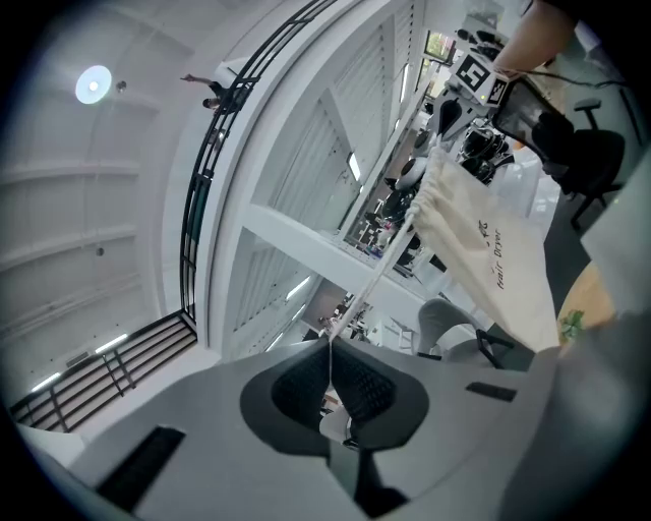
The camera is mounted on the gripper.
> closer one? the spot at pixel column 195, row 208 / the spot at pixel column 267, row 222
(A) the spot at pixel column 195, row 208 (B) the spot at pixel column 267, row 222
B
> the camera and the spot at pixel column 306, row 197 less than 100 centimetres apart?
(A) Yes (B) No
B
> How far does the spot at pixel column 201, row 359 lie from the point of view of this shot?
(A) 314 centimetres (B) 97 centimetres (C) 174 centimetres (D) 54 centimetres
C
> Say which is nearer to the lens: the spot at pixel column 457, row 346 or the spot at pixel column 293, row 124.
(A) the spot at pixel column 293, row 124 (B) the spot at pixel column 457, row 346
B
